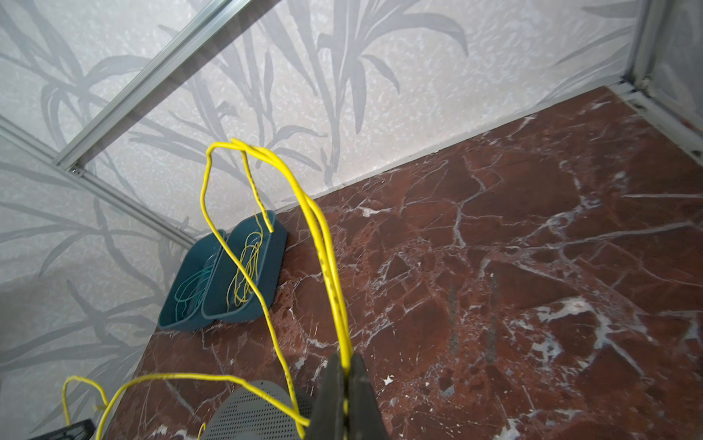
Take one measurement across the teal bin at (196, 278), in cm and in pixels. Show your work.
True size: about 24.6 cm
Edges: (184, 331), (196, 242)
Size in pixels = sqrt((196 - 184)^2 + (331 - 242)^2) = 90 px
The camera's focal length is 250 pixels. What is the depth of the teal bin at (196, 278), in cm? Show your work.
Depth = focal length * true size / size in pixels = 250 * 24.6 / 90 = 68.3 cm
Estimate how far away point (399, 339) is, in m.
0.36
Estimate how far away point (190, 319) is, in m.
0.54
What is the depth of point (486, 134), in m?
0.48
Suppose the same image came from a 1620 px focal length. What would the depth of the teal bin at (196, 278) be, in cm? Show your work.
Depth = focal length * true size / size in pixels = 1620 * 24.6 / 90 = 442.8 cm
